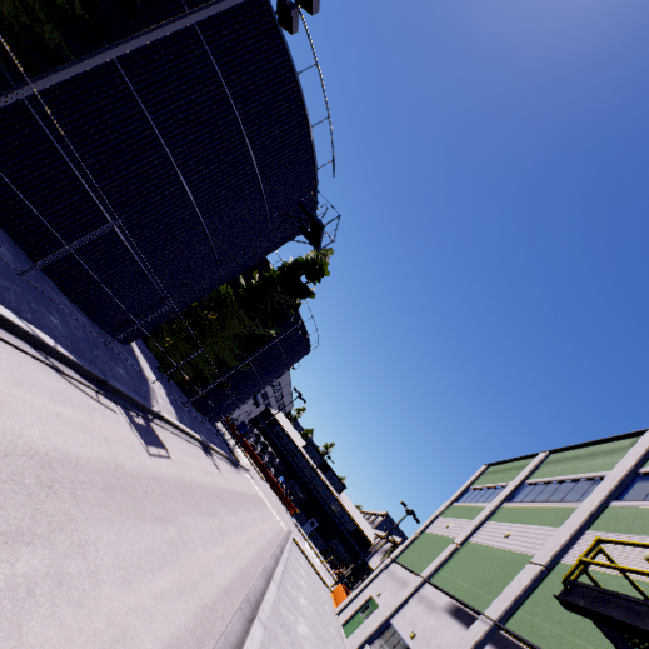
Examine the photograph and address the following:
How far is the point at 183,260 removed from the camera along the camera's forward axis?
17728mm

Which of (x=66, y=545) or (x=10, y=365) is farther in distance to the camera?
(x=10, y=365)

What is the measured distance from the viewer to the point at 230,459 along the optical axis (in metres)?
30.7

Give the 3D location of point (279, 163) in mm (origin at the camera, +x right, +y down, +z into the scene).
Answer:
(-2041, -7091, 17899)

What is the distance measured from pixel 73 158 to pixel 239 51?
717 centimetres

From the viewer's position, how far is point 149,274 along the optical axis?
1699 centimetres

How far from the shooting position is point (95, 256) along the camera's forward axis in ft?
49.1

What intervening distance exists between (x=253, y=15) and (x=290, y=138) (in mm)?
4293

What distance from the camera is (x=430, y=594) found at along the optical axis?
1826 centimetres

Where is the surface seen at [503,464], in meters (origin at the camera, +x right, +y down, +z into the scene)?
(12.44, 9.85, 28.08)

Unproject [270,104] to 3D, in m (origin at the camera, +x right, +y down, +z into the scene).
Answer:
(-2.21, -8.81, 16.37)

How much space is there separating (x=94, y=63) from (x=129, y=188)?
6.06 meters

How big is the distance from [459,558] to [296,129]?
2148 centimetres

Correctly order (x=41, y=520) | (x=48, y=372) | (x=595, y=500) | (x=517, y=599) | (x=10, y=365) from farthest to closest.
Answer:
(x=595, y=500), (x=517, y=599), (x=48, y=372), (x=10, y=365), (x=41, y=520)

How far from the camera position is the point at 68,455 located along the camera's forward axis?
6.55 meters

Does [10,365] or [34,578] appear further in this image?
[10,365]

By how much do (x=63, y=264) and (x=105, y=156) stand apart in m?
4.14

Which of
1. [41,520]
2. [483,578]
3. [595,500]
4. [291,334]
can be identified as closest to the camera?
[41,520]

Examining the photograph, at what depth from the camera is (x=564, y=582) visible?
6.42 meters

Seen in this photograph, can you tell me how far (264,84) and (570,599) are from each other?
17895mm

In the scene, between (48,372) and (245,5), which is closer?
(48,372)

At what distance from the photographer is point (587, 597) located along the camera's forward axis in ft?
19.4

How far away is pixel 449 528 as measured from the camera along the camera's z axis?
24.6 meters
